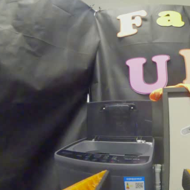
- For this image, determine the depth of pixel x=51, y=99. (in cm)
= 69.1
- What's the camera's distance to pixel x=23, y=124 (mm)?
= 551
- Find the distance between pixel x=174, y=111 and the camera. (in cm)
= 35.4
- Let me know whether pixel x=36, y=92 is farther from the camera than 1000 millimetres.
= No
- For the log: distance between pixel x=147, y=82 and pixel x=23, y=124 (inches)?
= 30.2
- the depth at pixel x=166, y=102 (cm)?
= 36.5
